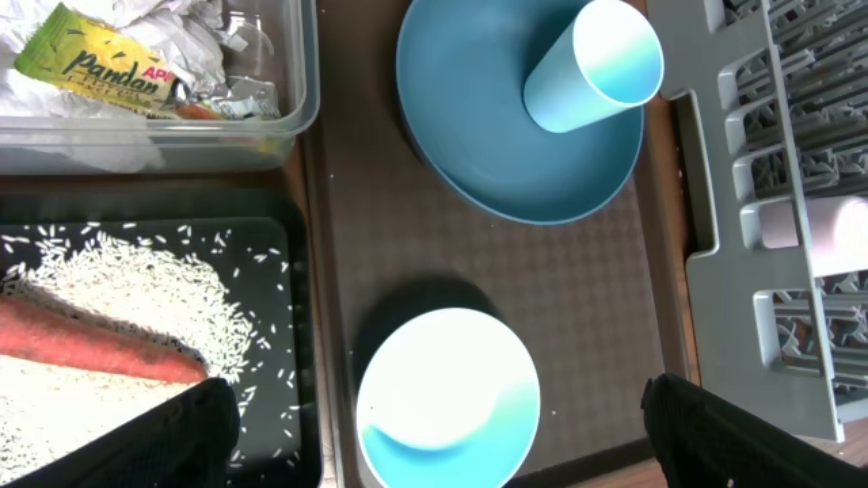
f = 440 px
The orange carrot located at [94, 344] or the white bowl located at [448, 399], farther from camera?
That's the white bowl.

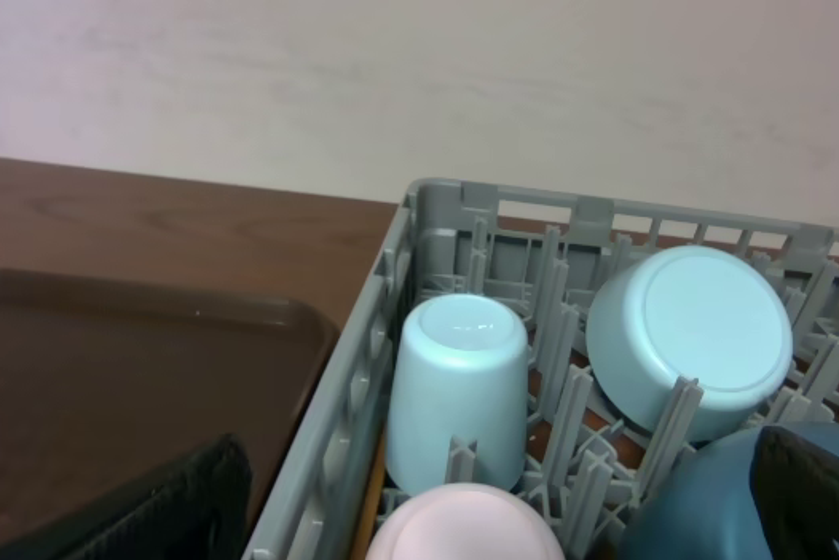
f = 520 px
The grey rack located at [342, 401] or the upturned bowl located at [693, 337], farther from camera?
That's the upturned bowl.

